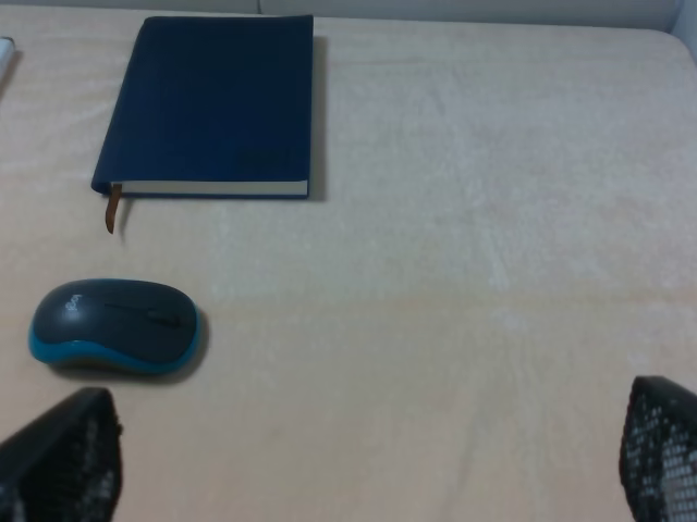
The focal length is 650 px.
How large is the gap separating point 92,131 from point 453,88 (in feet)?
1.008

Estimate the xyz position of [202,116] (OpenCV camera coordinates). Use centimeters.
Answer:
(-11.4, -11.7, 52.0)

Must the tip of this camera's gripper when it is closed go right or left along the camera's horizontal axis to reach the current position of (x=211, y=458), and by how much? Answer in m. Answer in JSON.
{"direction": "left", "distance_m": 0.080}

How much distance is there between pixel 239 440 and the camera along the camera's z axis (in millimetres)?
377

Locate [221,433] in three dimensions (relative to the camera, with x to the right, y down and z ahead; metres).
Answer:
(-0.072, 0.097, 0.379)

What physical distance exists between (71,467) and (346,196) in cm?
40.9

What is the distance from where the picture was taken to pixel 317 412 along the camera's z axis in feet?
1.274

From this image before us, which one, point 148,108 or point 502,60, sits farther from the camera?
point 502,60

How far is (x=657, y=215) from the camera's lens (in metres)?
0.495

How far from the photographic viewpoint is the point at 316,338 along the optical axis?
420mm

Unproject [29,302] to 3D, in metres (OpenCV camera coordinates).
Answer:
(-0.205, 0.025, 0.430)

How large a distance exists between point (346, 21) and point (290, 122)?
18.3cm

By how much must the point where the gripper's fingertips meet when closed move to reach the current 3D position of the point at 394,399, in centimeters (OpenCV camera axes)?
(2.5, 5.0, 27.5)

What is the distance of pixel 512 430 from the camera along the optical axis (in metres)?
0.385

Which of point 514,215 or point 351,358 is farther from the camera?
point 514,215

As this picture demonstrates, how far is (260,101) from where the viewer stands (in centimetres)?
53.3

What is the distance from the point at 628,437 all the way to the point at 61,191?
46.1 centimetres

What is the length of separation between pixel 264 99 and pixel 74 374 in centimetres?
26.1

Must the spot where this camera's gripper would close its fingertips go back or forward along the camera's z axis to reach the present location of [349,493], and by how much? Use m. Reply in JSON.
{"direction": "forward", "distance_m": 0.241}

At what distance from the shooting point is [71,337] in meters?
0.371

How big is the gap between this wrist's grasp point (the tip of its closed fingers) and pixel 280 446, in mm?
269

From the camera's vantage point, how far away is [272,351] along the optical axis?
0.413 metres

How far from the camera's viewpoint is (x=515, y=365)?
411 millimetres

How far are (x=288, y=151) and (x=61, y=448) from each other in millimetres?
417

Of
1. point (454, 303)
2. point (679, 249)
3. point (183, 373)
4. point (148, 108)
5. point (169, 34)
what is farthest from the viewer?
point (169, 34)

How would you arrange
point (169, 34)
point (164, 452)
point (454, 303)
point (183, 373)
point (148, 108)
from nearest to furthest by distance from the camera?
point (164, 452), point (183, 373), point (454, 303), point (148, 108), point (169, 34)
